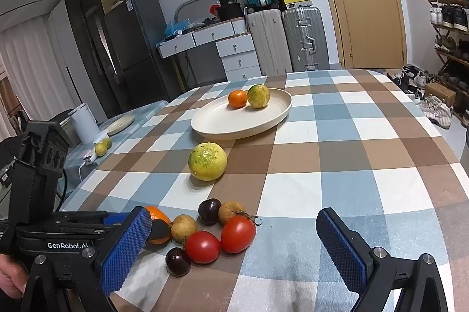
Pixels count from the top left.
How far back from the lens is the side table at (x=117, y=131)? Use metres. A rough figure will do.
Around 0.89 metres.
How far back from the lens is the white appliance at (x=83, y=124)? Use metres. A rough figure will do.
Around 0.94 metres.
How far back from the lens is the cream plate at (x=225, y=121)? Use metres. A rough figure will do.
Around 0.40 metres.
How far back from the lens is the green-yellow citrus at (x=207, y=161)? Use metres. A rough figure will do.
Around 0.24 metres.
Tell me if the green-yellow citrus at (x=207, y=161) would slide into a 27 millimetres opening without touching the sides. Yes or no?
No.
